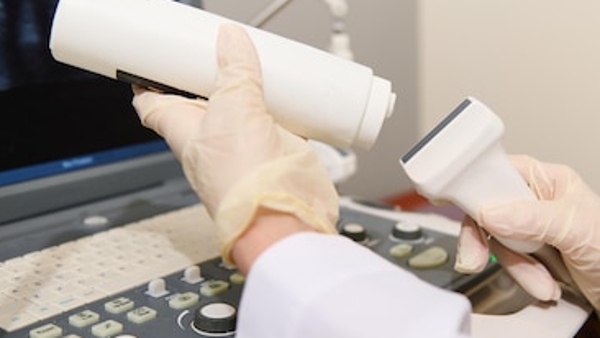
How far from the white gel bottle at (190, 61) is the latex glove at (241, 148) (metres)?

~0.074 m

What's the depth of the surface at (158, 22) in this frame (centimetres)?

~54.6 cm

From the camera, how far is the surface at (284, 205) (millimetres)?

~495 mm

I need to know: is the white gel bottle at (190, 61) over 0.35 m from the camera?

yep

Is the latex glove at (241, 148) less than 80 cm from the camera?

yep

